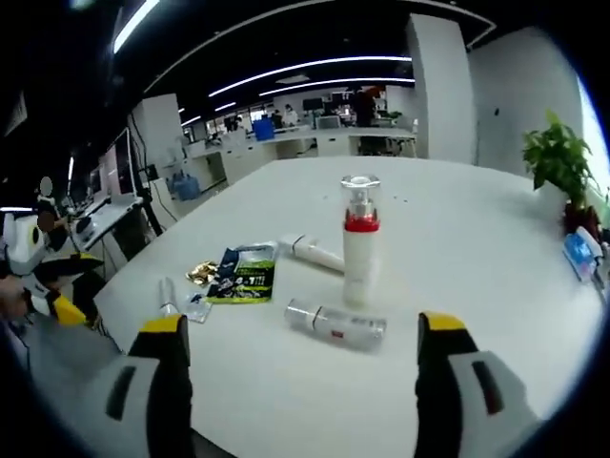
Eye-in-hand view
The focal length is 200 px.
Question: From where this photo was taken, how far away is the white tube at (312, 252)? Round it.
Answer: 13 inches

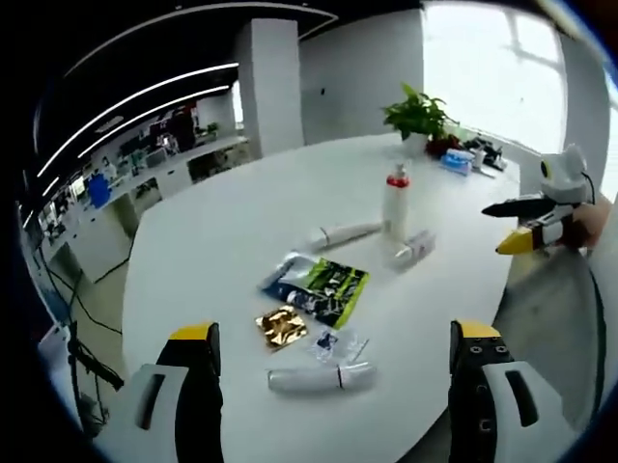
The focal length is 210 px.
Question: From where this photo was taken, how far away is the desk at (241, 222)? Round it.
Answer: 20 inches

